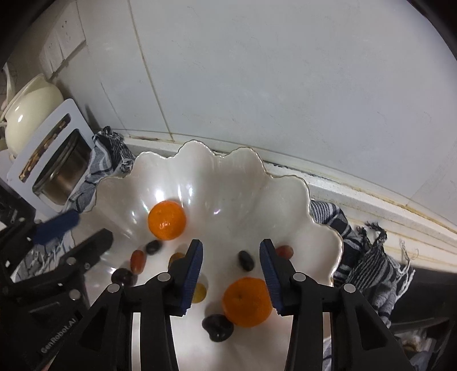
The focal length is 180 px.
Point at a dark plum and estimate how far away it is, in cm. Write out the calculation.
Position in the image: (246, 260)
Endpoints: (239, 251), (252, 270)
Size in the image = √((252 − 239)² + (270 − 251)²) = 23 px
Physical size ≈ 2.4 cm
Depth = focal length × physical size / size in the image = 180 × 2.4 / 23 = 18.8 cm
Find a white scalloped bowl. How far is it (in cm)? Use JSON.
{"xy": [228, 165], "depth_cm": 18.7}
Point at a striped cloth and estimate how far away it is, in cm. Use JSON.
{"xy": [356, 237], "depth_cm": 16.7}
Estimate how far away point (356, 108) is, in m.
0.105
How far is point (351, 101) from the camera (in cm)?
10.3
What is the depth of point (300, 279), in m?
0.072
